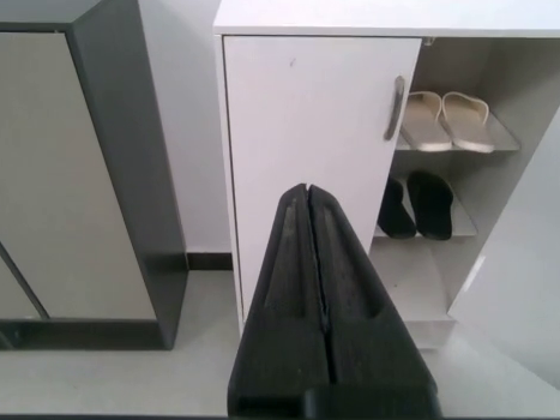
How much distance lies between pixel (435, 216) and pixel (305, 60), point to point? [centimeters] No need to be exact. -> 48 centimeters
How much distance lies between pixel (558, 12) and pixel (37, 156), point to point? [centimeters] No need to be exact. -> 79 centimeters
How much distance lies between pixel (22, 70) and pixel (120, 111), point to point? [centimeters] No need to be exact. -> 15 centimeters
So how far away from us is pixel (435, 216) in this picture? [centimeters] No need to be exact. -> 82 centimeters
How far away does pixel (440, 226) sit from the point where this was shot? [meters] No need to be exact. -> 0.81 meters
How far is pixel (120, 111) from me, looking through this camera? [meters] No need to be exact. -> 0.64 meters
